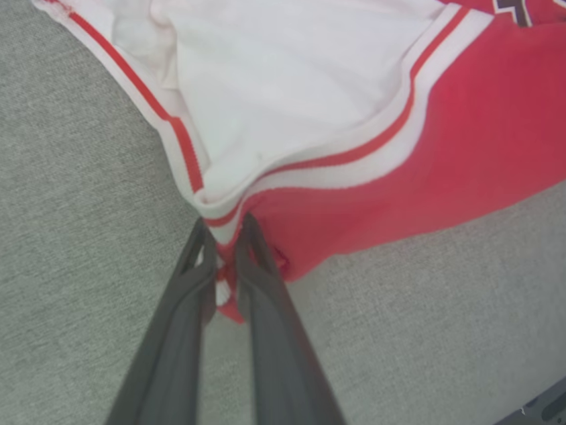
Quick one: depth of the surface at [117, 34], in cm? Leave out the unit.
12.1
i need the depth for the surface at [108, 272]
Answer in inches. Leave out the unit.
5.1
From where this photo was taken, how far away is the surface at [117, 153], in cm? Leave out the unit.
12.7
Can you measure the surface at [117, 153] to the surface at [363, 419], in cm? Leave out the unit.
17.6
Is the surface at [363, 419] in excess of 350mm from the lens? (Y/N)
N.
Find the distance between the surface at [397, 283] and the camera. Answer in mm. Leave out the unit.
168
